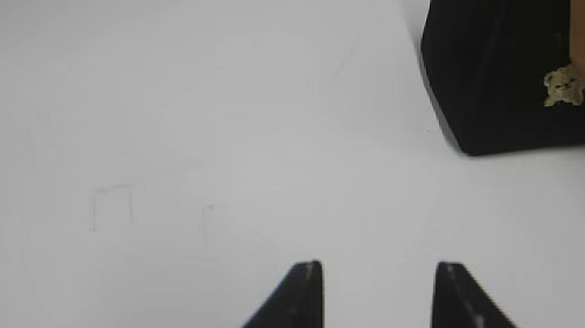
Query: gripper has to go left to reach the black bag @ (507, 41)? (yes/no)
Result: No
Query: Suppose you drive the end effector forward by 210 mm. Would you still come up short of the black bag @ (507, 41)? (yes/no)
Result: Yes
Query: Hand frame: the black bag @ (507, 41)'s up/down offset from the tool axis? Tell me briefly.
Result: Estimate: 11 mm up.
